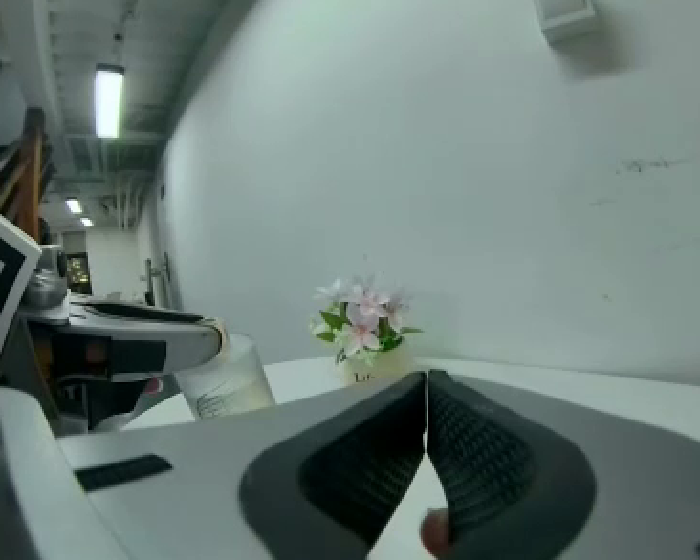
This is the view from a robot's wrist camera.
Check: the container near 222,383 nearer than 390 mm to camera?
yep

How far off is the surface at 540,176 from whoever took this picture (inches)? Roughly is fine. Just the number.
14

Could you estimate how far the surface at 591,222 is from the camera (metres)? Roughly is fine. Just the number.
0.30

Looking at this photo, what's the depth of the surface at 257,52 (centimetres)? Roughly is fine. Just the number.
97

